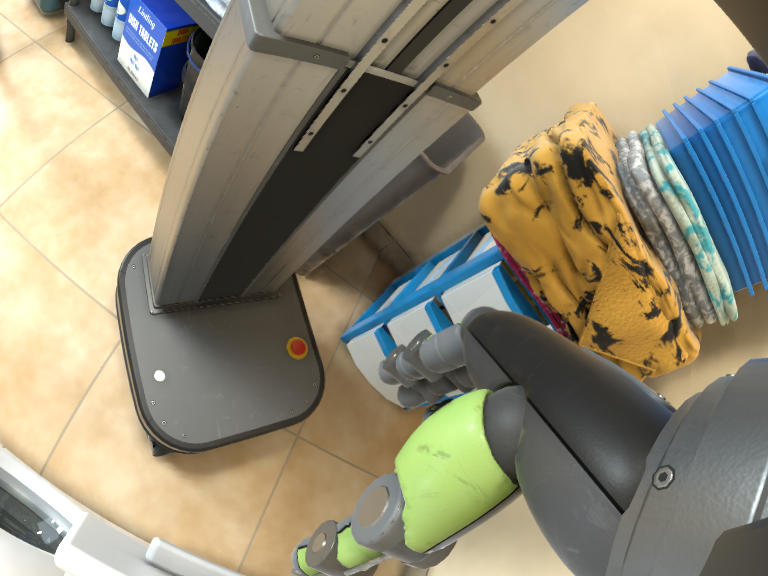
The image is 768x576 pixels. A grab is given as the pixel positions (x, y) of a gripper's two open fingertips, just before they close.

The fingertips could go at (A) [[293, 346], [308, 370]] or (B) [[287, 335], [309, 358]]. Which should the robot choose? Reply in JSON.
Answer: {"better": "B", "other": "finger_hits_object"}

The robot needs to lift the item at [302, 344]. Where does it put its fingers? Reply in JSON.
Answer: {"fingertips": [[291, 335], [305, 359]]}

